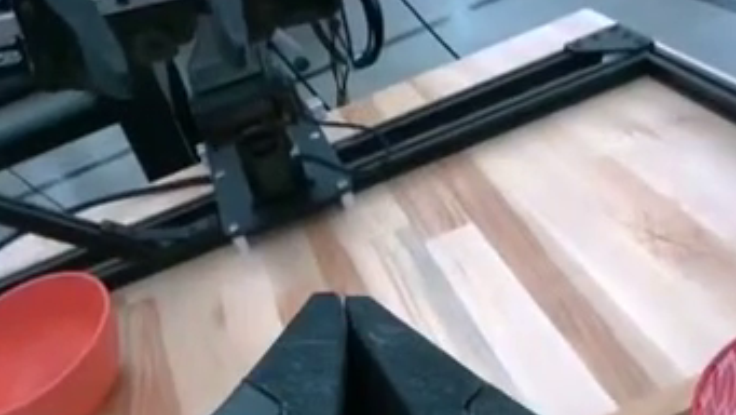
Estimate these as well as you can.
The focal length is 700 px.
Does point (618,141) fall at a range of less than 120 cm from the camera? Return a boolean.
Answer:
true
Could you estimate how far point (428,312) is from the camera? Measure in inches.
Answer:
The depth is 21.0 in.
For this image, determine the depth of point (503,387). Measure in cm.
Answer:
Point (503,387) sits about 46.3 cm away.
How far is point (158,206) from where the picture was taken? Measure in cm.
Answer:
Roughly 76.1 cm.
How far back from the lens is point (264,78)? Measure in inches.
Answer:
23.8 in or so.
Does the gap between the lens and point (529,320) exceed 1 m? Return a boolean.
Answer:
false
